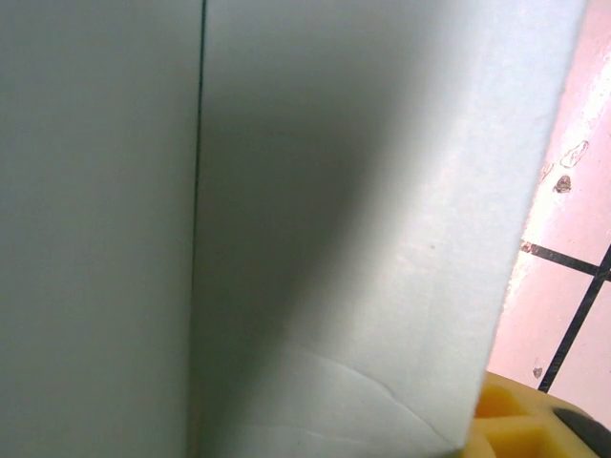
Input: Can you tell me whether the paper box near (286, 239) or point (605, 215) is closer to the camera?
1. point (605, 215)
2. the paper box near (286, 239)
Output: 2
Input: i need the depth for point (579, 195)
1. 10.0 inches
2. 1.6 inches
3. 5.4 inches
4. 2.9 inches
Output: 3
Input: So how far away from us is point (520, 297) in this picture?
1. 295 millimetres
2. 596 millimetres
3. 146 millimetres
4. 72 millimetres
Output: 3
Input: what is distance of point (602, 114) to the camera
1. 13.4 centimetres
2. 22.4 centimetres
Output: 1
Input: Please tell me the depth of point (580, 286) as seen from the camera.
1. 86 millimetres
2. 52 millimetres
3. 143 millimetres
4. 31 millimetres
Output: 3
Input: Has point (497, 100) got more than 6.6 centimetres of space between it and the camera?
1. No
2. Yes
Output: 1
